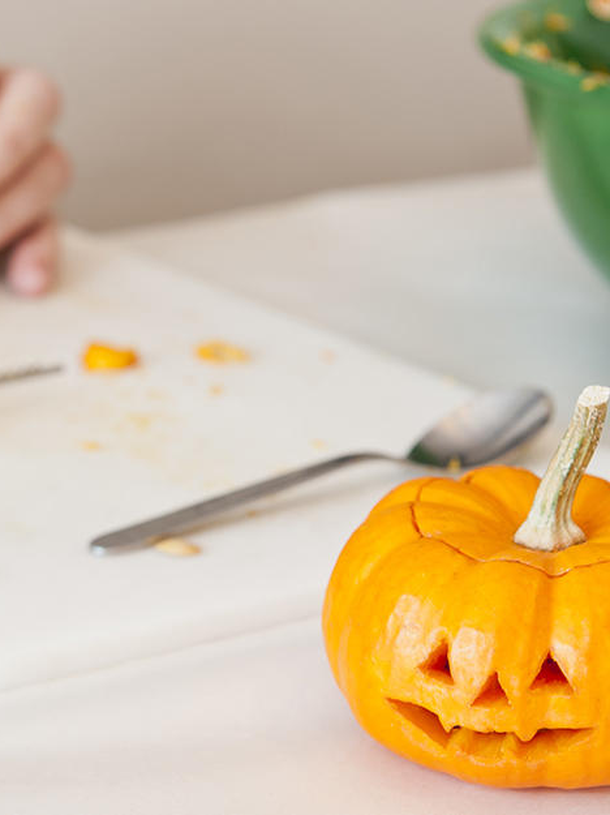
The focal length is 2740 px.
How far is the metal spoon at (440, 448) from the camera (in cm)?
83.1
